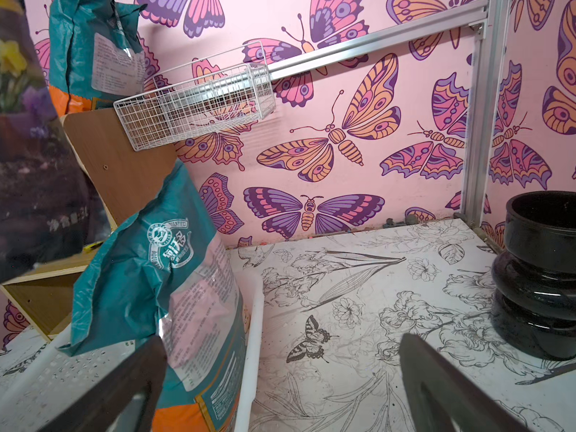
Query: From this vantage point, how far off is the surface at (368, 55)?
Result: 516 millimeters.
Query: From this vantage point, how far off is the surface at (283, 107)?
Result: 578 millimeters.
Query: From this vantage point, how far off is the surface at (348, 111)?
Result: 567 millimeters.
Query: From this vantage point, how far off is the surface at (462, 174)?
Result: 599 millimeters.
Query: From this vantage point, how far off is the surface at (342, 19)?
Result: 492 millimeters.
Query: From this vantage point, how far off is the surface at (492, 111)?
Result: 505 millimeters.
